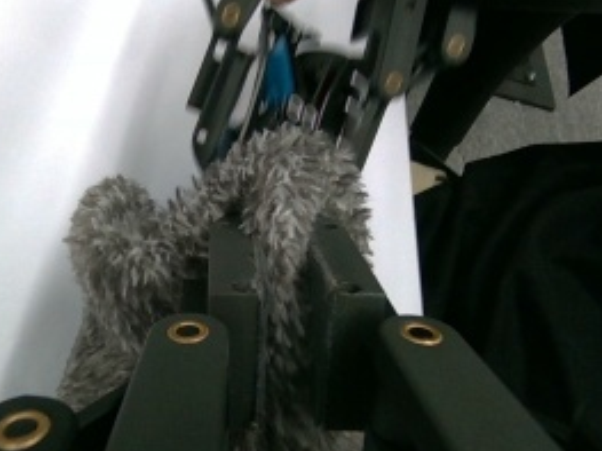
dist pixel [127, 262] to pixel [186, 241] (meters) = 0.012
sensor-to-pixel [564, 399] distance (meters) = 0.305
more remote of pixel [456, 317] and pixel [186, 241] = pixel [456, 317]
pixel [127, 262] or pixel [202, 40] farther away = pixel [202, 40]
farther target (pixel [200, 230], pixel [145, 60]) = pixel [145, 60]
point-to-point distance pixel [145, 60]–pixel [200, 230] (meters) = 0.228
